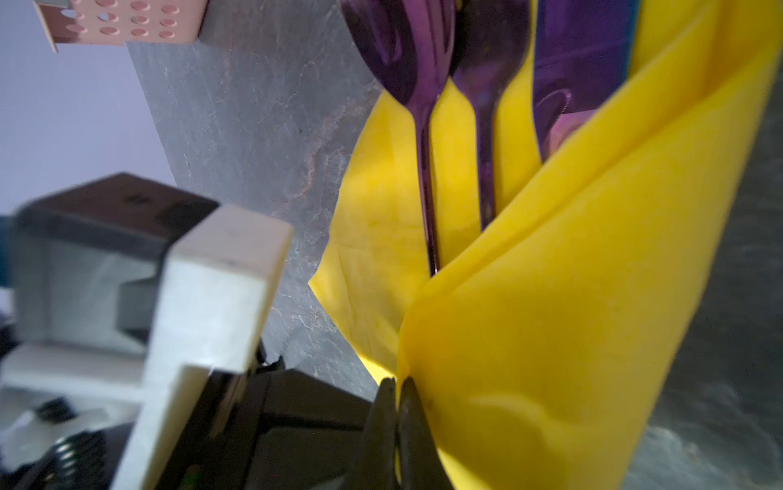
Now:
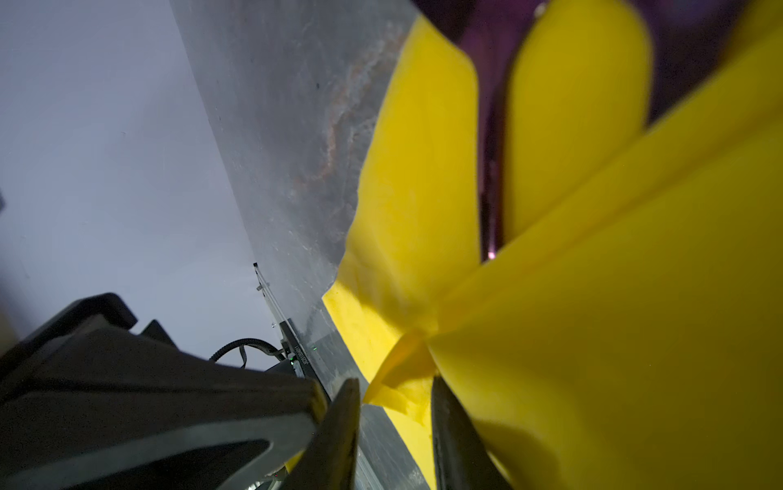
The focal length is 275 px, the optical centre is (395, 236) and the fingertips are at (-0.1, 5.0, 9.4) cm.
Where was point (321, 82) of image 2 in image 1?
[304, 128]
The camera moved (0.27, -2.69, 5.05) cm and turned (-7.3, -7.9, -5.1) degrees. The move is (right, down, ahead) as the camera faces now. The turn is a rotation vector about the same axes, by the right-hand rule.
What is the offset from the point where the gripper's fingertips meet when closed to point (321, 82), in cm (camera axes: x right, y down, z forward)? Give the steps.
Same point in image 1: (304, 128)
Lens distortion: small
Corrected for the turn = (304, 128) rotated by (7.3, 7.9, 5.1) degrees = (352, 83)
Disparity in x = 352 − 321 = 31 px
Pixels from centre = 352 − 395 = -43 px
Depth = (focal length × move right − pixels from centre × move ahead) / disparity = (275 × 0.27 − (-43) × 5.05) / 31 = (74.25 − (-217.15)) / 31 = 291.4 / 31 = 9.4 cm
Right of the camera ≈ -2.5 cm
Down from the camera ≈ -4.9 cm
From the fingertips = (right, down, depth) − fingertips = (-2.5, -4.9, 9.4) − (-0.1, 5.0, 9.4) = (-2.4, -9.9, 0.0) cm
Between the fingers? no
